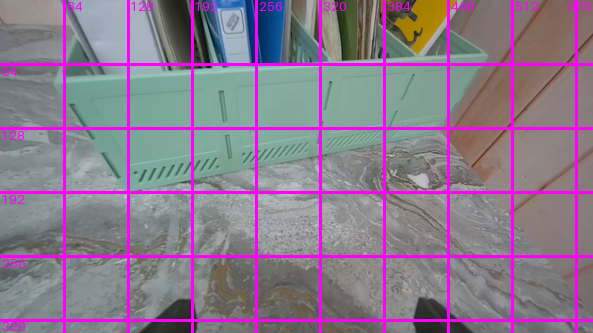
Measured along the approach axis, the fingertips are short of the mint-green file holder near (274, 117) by 5in.
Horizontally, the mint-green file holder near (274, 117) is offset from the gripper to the left.
